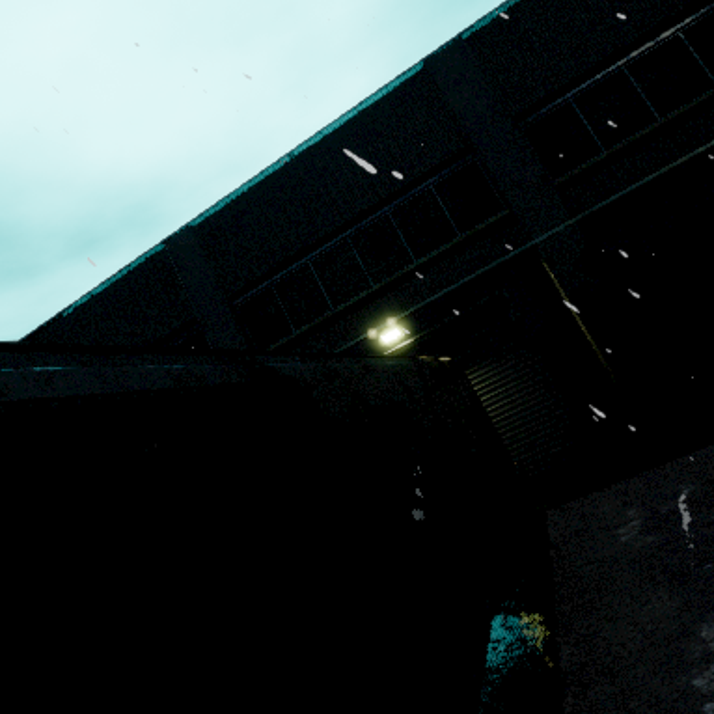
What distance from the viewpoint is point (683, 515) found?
9.29 m

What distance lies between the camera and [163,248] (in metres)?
16.0

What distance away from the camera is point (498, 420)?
13944 mm

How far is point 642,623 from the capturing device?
6.70 m

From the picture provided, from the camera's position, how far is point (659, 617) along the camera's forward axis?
666 cm

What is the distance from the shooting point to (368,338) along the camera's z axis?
47.4 ft

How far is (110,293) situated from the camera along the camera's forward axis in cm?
1649

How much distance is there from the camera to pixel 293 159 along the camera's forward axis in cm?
1500

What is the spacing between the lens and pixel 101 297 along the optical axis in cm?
1657

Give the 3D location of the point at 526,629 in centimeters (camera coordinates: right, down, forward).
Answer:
(205, 337, 783)
